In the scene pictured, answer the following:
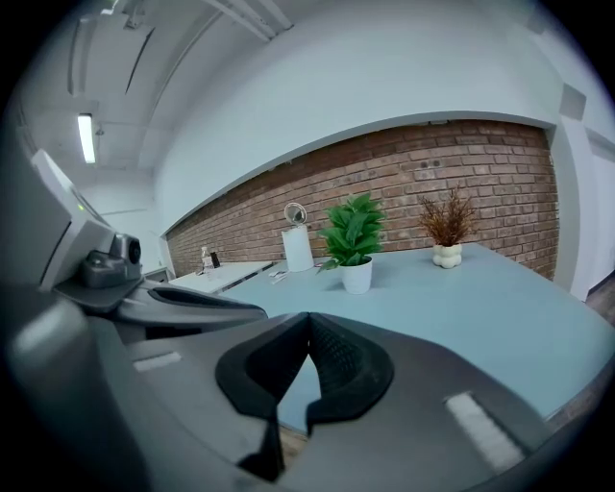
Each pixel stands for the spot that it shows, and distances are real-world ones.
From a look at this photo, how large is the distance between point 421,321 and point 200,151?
6.225 ft

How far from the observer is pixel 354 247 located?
357mm

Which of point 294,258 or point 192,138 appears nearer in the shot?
point 294,258

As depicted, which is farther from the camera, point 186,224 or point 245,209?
point 186,224

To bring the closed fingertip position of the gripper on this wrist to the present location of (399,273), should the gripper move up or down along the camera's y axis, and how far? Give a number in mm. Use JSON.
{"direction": "down", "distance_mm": 53}

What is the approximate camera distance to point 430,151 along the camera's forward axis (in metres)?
0.53

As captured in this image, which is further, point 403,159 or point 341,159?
point 341,159

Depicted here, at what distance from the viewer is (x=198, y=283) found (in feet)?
2.59

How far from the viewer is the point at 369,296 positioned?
37.0 cm

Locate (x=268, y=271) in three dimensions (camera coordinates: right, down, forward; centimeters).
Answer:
(-22.9, 16.0, 79.7)

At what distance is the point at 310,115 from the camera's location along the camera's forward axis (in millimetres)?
633

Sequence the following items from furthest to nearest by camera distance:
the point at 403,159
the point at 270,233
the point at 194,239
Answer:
the point at 194,239 → the point at 270,233 → the point at 403,159

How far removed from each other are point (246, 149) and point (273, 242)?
27.18 inches

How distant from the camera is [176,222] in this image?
5.397ft

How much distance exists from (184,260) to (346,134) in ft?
9.25

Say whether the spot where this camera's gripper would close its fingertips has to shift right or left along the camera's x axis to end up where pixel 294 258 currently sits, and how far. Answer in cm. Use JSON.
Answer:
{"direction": "left", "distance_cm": 6.4}

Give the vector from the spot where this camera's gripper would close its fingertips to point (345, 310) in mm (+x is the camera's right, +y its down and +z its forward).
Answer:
(97, 115, 228)

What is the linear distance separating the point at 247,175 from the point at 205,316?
1.06 meters

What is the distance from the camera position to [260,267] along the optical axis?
1.00 m

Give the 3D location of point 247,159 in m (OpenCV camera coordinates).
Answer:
(-0.417, -0.570, 0.859)

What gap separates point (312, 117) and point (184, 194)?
1694mm

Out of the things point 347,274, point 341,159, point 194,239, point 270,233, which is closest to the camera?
point 347,274

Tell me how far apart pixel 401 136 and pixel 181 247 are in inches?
121.20

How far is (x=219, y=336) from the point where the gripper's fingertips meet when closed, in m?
0.06

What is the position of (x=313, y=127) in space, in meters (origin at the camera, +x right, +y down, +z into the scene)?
(0.024, -0.609, 0.643)

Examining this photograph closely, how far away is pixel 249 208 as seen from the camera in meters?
1.10

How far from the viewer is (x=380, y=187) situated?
690mm
